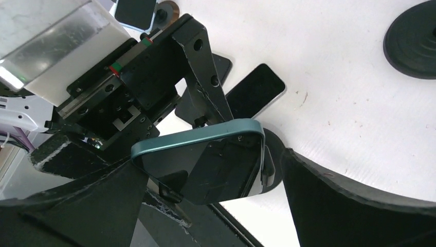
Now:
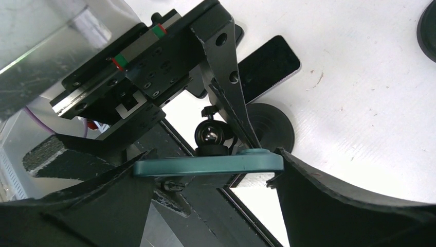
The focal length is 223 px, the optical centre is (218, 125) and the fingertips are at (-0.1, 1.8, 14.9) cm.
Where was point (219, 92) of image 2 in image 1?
[204, 95]
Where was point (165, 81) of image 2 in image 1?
[155, 91]
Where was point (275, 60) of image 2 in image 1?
[262, 85]
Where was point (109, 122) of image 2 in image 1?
[107, 138]
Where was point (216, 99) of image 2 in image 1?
[204, 106]
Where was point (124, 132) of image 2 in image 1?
[121, 147]
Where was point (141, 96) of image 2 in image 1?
[135, 109]
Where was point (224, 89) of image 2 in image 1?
[208, 91]
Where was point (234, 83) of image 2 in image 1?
[216, 86]
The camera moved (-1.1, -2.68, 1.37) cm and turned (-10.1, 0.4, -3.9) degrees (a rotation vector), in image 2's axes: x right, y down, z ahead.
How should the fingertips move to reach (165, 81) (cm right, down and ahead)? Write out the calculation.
Match in image 1: (155, 91)
Lens distortion: small
Without the rotation = (155, 91) rotated by (10.1, -0.4, 3.9) degrees = (154, 45)
Parallax in y = 45 - 81 = -36 px
Pixels from centre = 45 - 125 = -80 px
Depth = (focal length * move down - pixels from centre * move ahead) / parallax = (223 * (-2.68) - (-80) * 1.37) / (-36) = (-597.64 - (-109.6)) / (-36) = -488.04 / (-36) = 13.6 cm
Right of the camera = (x - centre x) * depth / focal length = (165 - 218) * 13.6 / 223 = -3.2 cm
Down from the camera = (y - centre y) * depth / focal length = (81 - 125) * 13.6 / 223 = -2.7 cm
Offset = (right, down, depth) - fingertips = (-3.2, -2.7, 13.6) - (-0.1, 1.8, 14.9) = (-3.1, -4.5, -1.3) cm
Between the fingers? no
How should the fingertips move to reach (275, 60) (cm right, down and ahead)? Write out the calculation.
Match in image 1: (262, 85)
Lens distortion: small
Without the rotation = (262, 85) rotated by (10.1, -0.4, 3.9) degrees = (267, 46)
Parallax in y = 46 - 60 = -14 px
Pixels from centre = 46 - 125 = -79 px
Depth = (focal length * move down - pixels from centre * move ahead) / parallax = (223 * (-2.68) - (-79) * 1.37) / (-14) = (-597.64 - (-108.23)) / (-14) = -489.41 / (-14) = 35.0 cm
Right of the camera = (x - centre x) * depth / focal length = (275 - 218) * 35.0 / 223 = 8.9 cm
Down from the camera = (y - centre y) * depth / focal length = (60 - 125) * 35.0 / 223 = -10.2 cm
Offset = (right, down, depth) - fingertips = (8.9, -10.2, 35.0) - (-0.1, 1.8, 14.9) = (9.0, -12.0, 20.1) cm
Between the fingers? no
